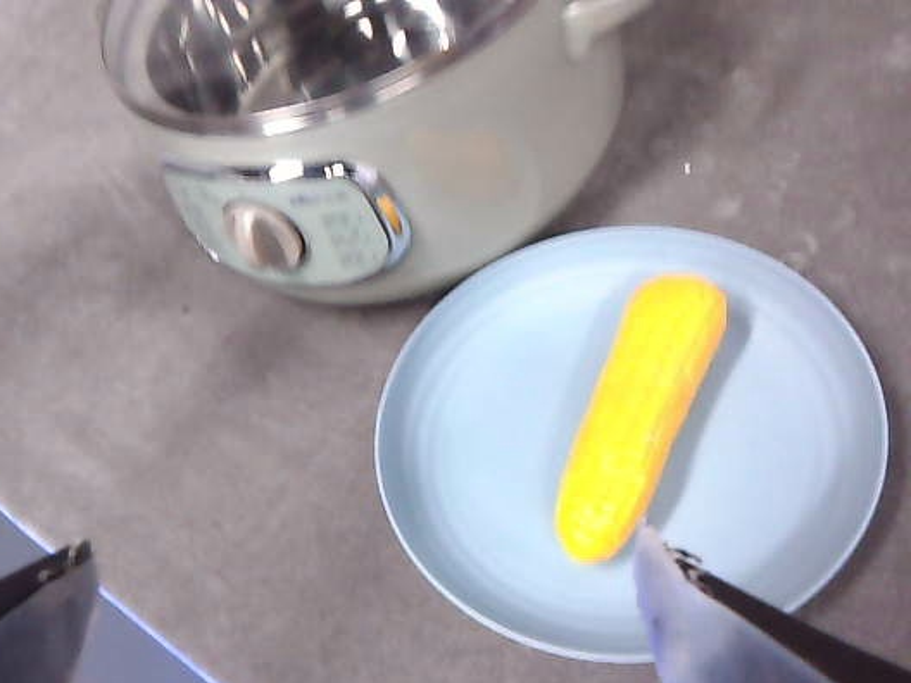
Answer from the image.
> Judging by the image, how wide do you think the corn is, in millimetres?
around 36 mm
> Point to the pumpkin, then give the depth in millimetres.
no pumpkin visible
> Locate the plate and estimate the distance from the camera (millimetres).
[480, 433], 361 mm
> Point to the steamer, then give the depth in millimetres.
[376, 140], 311 mm
